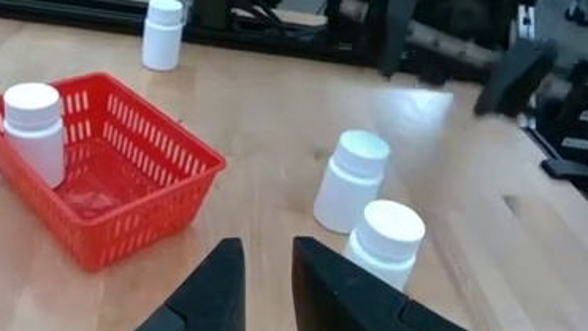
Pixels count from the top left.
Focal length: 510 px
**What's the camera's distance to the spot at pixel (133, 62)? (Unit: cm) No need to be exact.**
Close to 56 cm.

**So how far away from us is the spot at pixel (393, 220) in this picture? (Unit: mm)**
Somewhere near 307 mm.

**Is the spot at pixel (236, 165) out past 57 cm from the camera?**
No

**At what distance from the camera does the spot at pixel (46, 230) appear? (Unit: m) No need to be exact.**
The spot at pixel (46, 230) sits about 0.33 m away.

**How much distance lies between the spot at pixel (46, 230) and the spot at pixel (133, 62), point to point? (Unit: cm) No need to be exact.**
Estimated: 28 cm.

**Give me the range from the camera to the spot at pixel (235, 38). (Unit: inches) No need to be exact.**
25 in.

